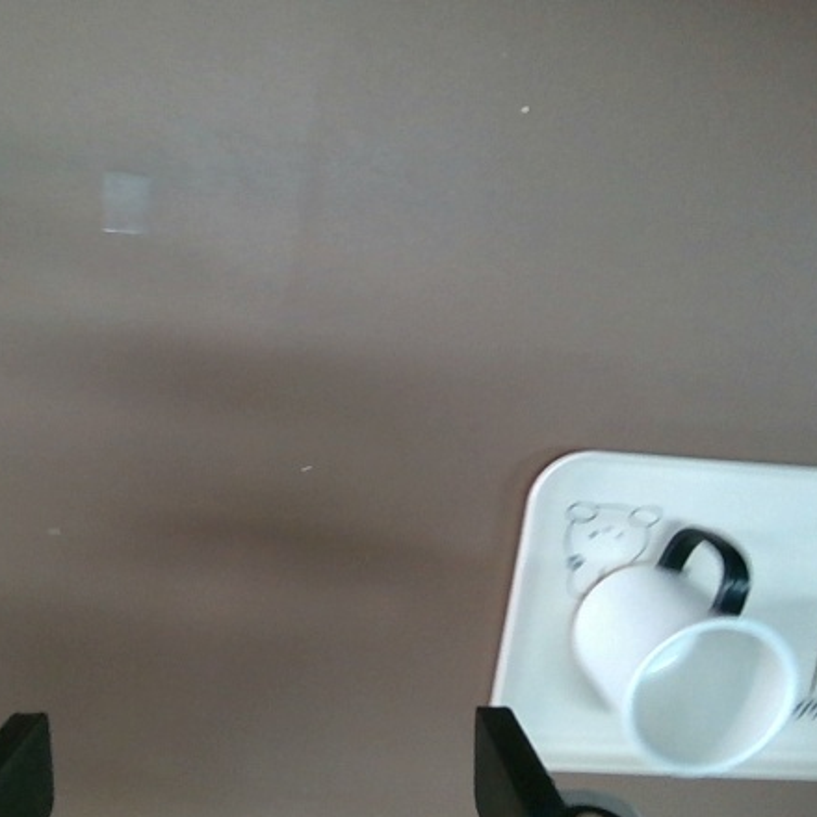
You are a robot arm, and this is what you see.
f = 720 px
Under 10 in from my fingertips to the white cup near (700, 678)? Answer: no
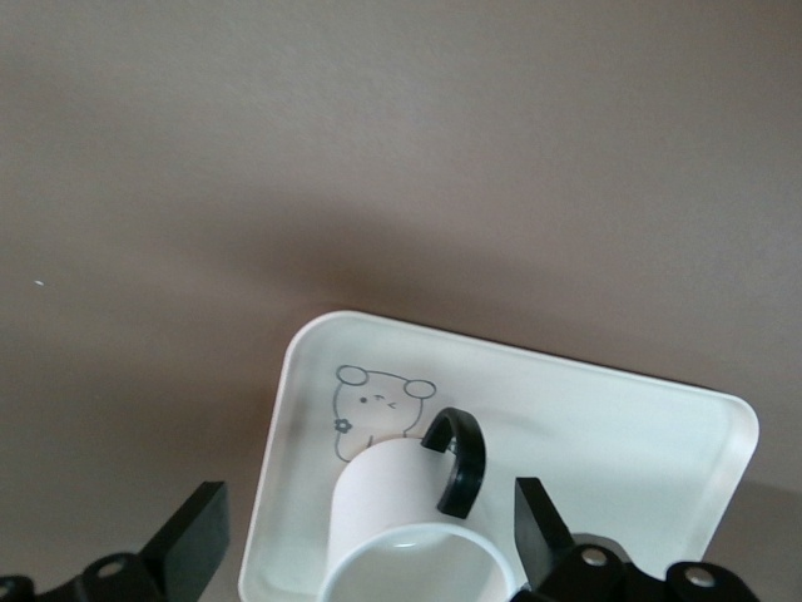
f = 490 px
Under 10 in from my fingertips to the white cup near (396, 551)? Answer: yes
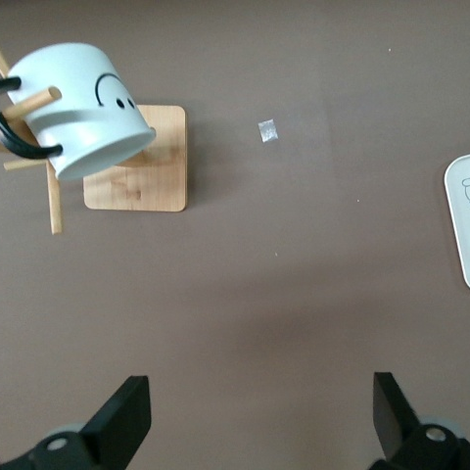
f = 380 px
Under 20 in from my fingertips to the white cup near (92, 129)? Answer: yes
